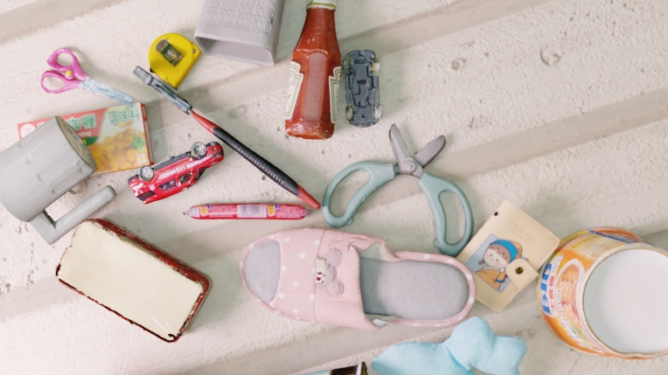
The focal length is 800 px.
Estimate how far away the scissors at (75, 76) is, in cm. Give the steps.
Opposite edges: (41, 83), (135, 99)
Actual size across the line of sight: about 11.5 cm
Apparent size = sqrt((135 - 41)^2 + (99 - 83)^2) = 95 px
Depth = focal length * actual size / apparent size = 800 * 11.5 / 95 = 96.8 cm
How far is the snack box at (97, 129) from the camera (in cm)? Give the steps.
Opposite edges: (18, 136), (146, 117)
Actual size across the line of sight: about 15.8 cm
Apparent size = sqrt((146 - 18)^2 + (136 - 117)^2) = 129 px
Depth = focal length * actual size / apparent size = 800 * 15.8 / 129 = 98.0 cm
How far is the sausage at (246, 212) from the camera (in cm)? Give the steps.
Opposite edges: (187, 210), (307, 211)
Actual size across the line of sight: about 14.4 cm
Apparent size = sqrt((307 - 187)^2 + (211 - 210)^2) = 120 px
Depth = focal length * actual size / apparent size = 800 * 14.4 / 120 = 96.0 cm
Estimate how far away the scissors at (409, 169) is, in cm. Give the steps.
Opposite edges: (325, 189), (473, 226)
Actual size across the line of sight: about 17.9 cm
Apparent size = sqrt((473 - 325)^2 + (226 - 189)^2) = 153 px
Depth = focal length * actual size / apparent size = 800 * 17.9 / 153 = 93.6 cm
